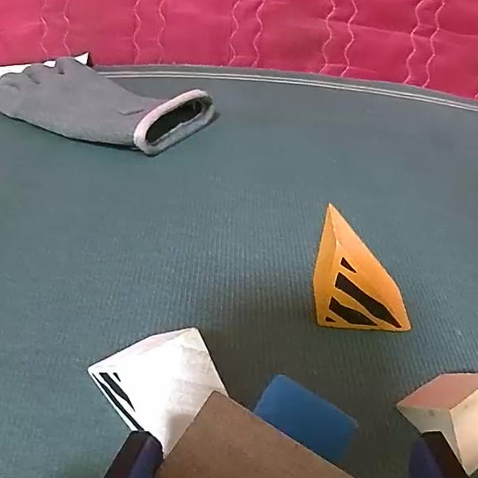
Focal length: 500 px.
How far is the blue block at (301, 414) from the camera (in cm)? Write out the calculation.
Actual size ≈ 3.0 cm
Edge pixels: (263, 390), (349, 445)
Apparent size = √((349 − 263)² + (445 − 390)²) = 102 px
Distance = focal length × actual size ÷ apparent size = 500 × 3.0 ÷ 102 = 14.7 cm
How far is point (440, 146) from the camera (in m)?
0.381
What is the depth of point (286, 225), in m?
0.258
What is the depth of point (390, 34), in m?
0.475
